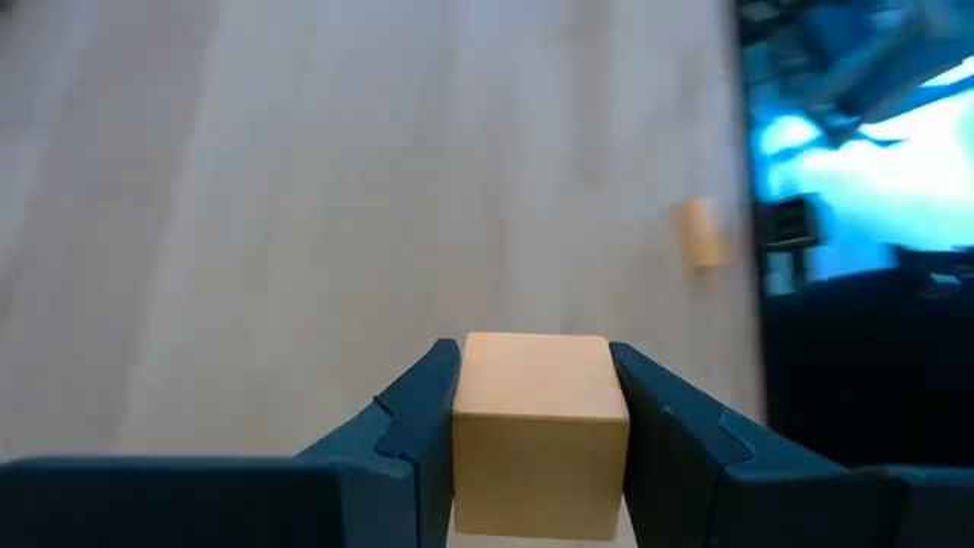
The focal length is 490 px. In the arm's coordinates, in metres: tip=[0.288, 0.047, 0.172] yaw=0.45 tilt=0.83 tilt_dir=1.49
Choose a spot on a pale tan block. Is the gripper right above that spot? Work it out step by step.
Pale tan block: at (541, 434)
Where the gripper would land: (536, 365)
Gap right in the picture ≈ -0.011 m
Gap up in the picture ≈ -0.015 m
Picture right, in the arm's axes = (cos(yaw), sin(yaw)) = (cos(0.45), sin(0.45)) = (0.900, 0.435)
Picture up, in the arm's axes = (-sin(yaw), cos(yaw)) = (-0.435, 0.900)
Move = gap right × picture right + gap up × picture up = -0.011 × (0.900, 0.435) + (-0.015) × (-0.435, 0.900) = (-0.003, -0.018) m
Goal = tip + move = (0.288, 0.047) + (-0.003, -0.018) = (0.285, 0.029) m
Length of the move = √((-0.003)² + (-0.018)²) = 0.018 m
Lined up (within 0.02 m)? 0.018 < 0.02, so yes
